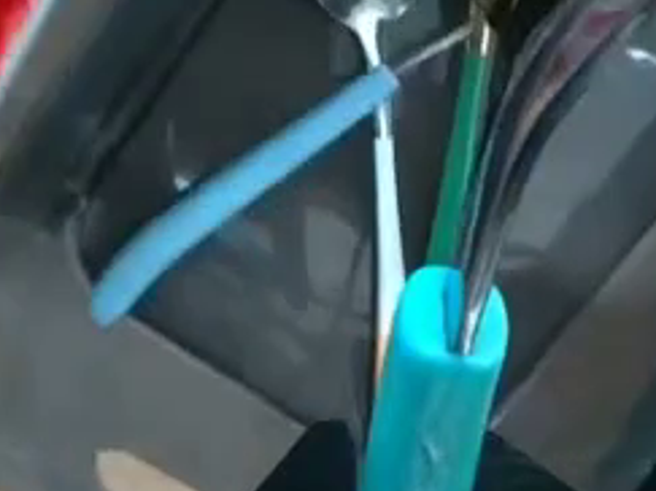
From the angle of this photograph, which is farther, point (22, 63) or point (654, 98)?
point (654, 98)

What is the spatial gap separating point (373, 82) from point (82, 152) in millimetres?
71

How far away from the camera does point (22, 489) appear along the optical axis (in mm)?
230

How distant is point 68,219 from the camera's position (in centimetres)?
21.3

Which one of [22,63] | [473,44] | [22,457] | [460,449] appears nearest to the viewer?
[460,449]

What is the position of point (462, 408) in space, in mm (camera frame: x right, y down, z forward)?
(11, 14, 72)

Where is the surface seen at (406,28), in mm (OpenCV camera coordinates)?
(18, -49, 203)

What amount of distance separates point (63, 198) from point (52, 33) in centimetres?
9.2

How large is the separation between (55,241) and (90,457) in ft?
0.194

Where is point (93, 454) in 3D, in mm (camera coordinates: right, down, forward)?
(-62, 56, 229)

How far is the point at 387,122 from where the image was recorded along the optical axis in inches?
8.34

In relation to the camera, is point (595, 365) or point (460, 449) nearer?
point (460, 449)

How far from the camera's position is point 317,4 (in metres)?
0.206

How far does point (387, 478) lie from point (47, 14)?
0.084 metres

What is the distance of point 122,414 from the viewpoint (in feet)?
0.744

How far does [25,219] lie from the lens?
0.213 metres

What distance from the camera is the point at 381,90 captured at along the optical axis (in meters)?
0.208

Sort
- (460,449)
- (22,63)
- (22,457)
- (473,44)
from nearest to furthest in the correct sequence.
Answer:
(460,449)
(22,63)
(473,44)
(22,457)

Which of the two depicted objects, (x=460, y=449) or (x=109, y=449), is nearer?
(x=460, y=449)

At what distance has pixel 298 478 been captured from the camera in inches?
3.32

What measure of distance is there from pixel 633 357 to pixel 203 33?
0.139 metres

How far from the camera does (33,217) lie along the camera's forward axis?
0.213 meters

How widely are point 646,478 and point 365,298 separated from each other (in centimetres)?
8.6
